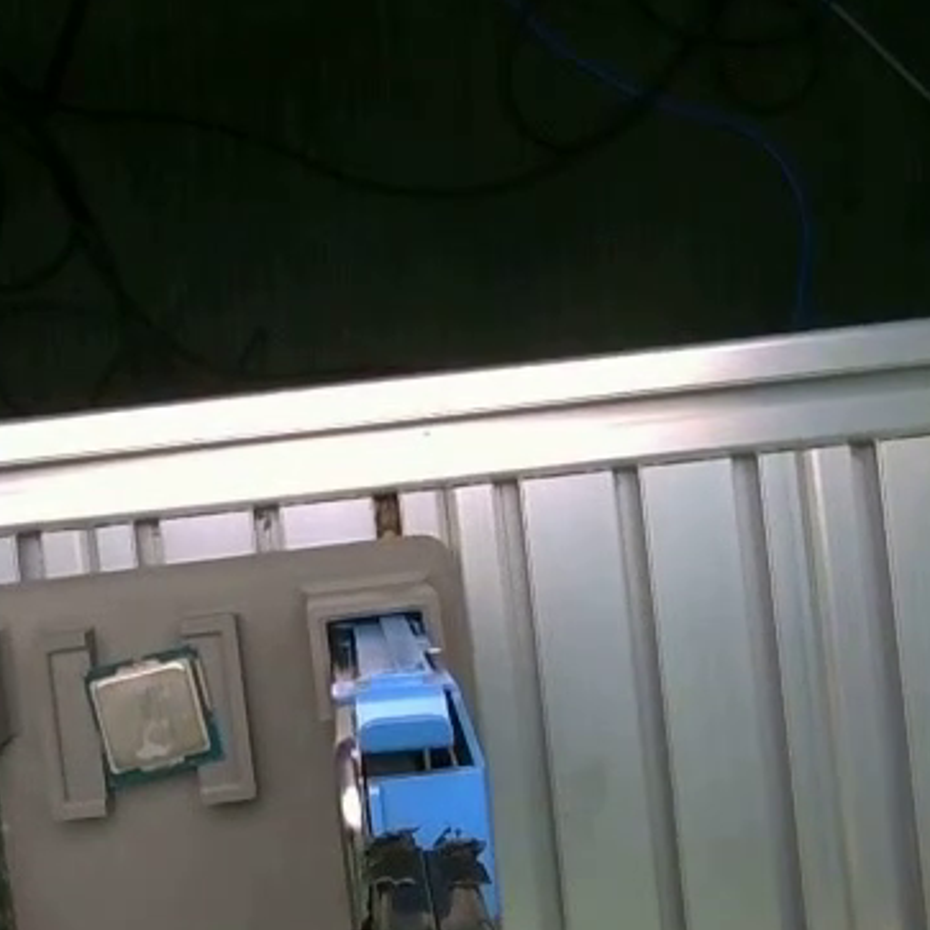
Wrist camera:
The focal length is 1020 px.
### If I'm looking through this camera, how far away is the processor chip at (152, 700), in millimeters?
316 mm

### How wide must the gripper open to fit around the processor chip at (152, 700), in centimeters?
3.5 cm

